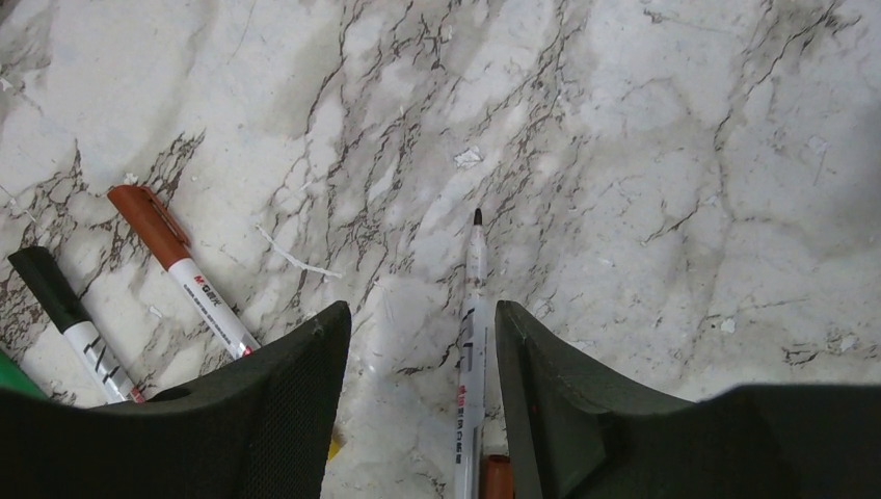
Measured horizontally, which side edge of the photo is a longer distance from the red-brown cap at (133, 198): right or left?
right
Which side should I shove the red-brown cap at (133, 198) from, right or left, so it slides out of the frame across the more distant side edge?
left
